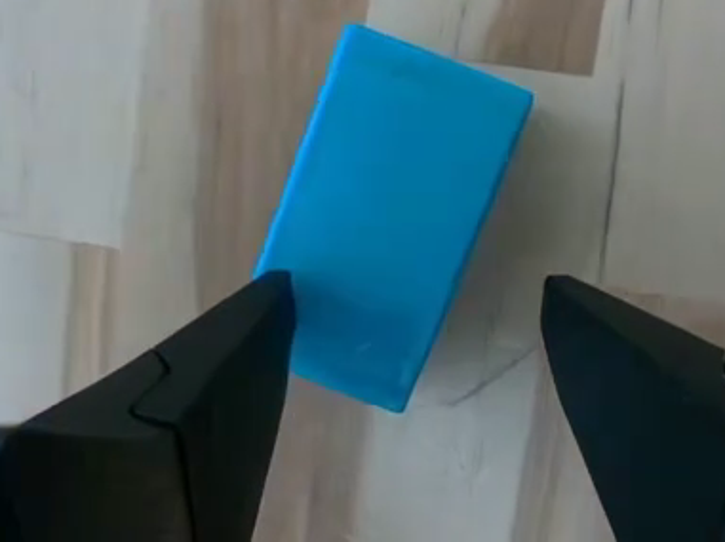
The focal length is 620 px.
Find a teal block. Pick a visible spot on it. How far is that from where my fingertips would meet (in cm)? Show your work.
Where the fingertips would meet: at (416, 312), depth ~ 11.0 cm
Teal block: at (394, 217), depth ~ 10.1 cm
Forward = object depth - fingertip depth = 10.1 - 11.0 = -0.9 cm
Right of the fingertips ~ -0.4 cm
Down from the fingertips ~ -1.7 cm
Total distance = sqrt(forward**2 + right**2 + down**2) = sqrt((-0.9)**2 + (-0.4)**2 + (-1.7)**2) = 2.0 cm
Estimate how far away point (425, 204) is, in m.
0.101
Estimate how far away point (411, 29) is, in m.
0.115
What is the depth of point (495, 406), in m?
0.121
